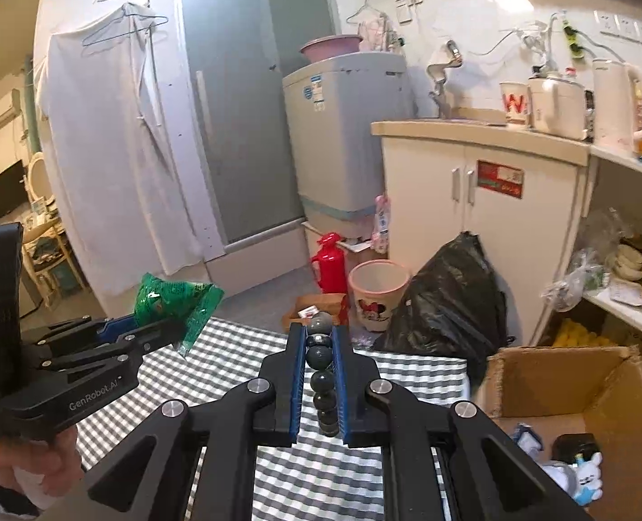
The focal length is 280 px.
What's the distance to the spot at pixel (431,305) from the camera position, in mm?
780 mm
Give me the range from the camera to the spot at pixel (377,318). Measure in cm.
105.1 cm
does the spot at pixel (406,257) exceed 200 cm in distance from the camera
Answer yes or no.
no
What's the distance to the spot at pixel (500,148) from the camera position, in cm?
56.1 cm
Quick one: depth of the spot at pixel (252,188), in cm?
135.2 cm
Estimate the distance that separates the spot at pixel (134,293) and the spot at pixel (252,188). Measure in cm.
79.8 cm
